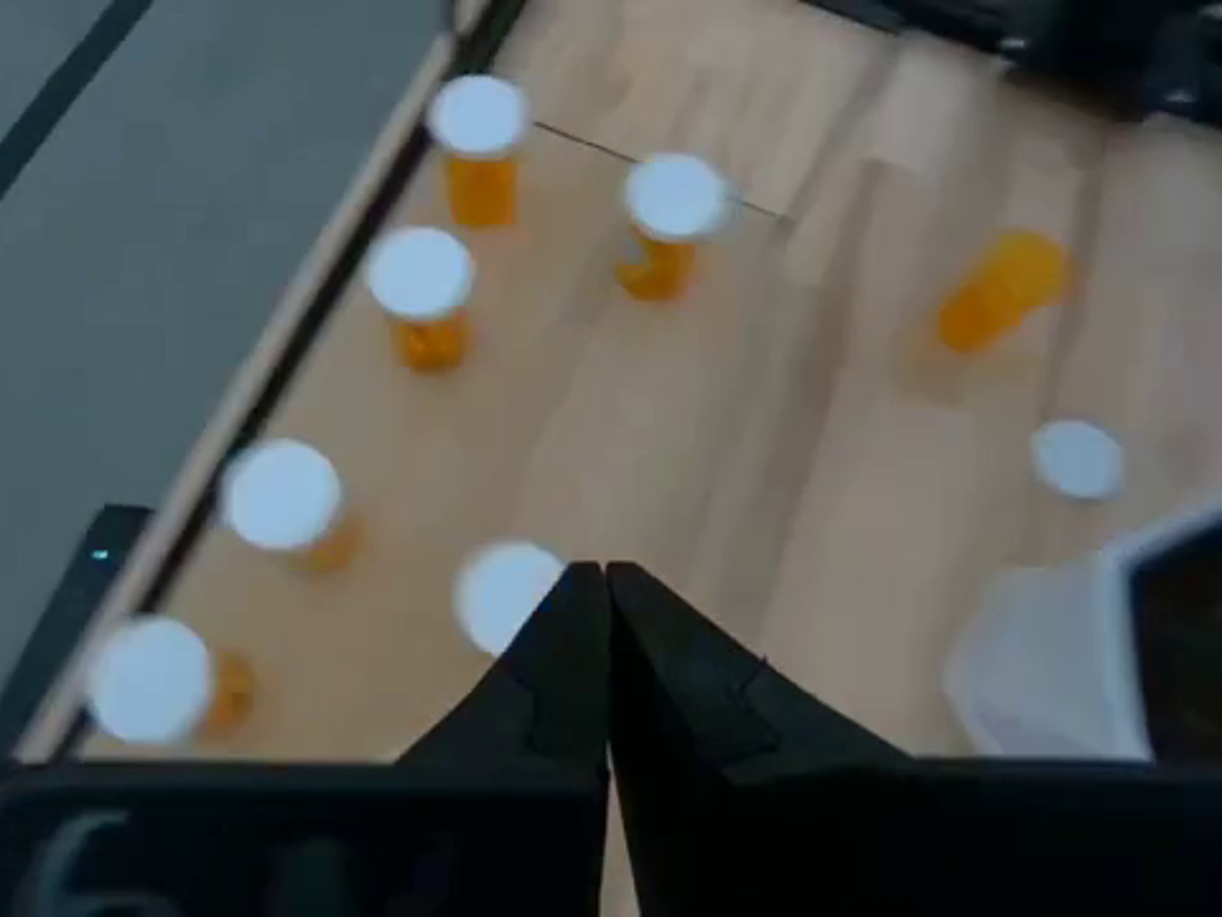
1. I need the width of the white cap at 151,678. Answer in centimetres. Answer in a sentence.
The true width of the white cap at 151,678 is 4 cm.
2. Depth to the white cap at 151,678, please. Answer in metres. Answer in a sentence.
The distance between the lens and the white cap at 151,678 is 0.30 m.
